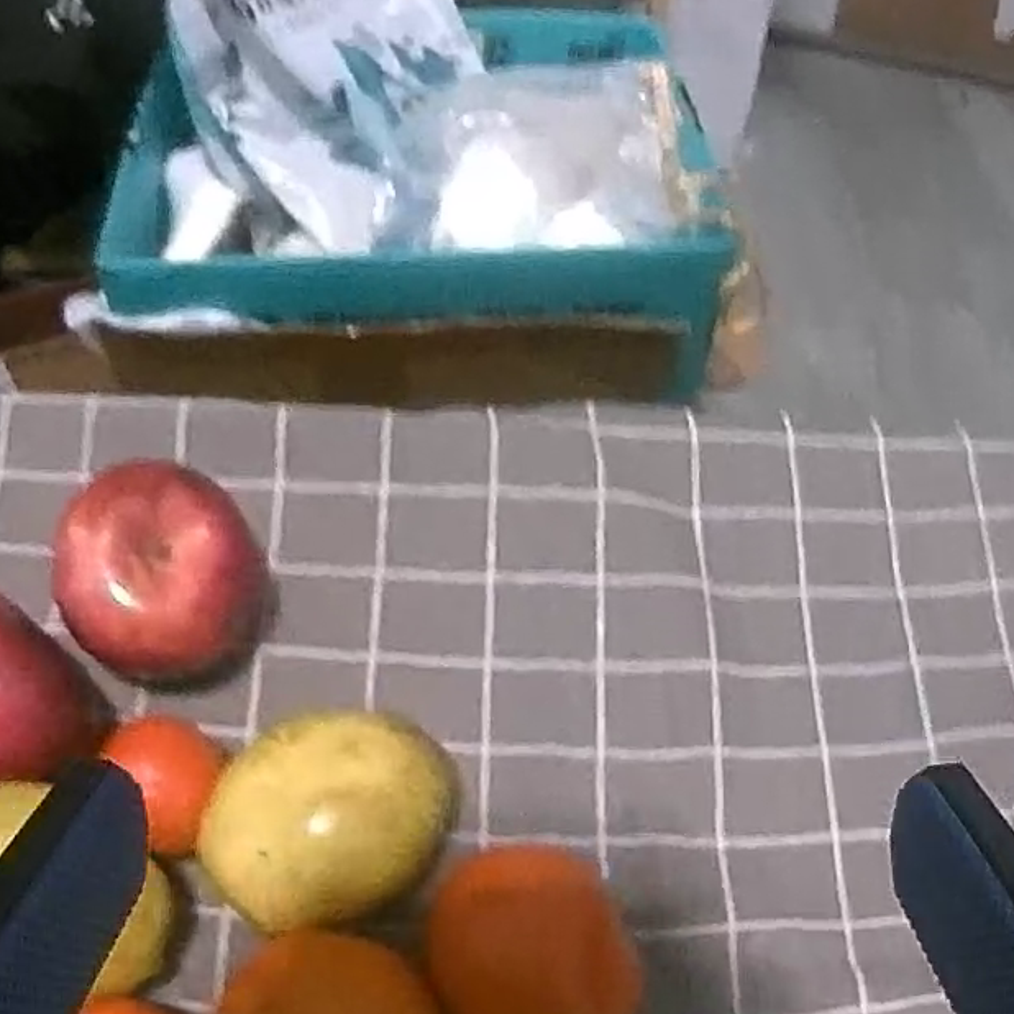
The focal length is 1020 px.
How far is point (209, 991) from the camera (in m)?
0.276
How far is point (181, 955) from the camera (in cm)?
28.2
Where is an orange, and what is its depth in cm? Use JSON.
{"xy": [525, 944], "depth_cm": 24.4}
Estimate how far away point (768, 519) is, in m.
0.388
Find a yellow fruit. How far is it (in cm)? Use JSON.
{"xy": [333, 809], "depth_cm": 26.2}
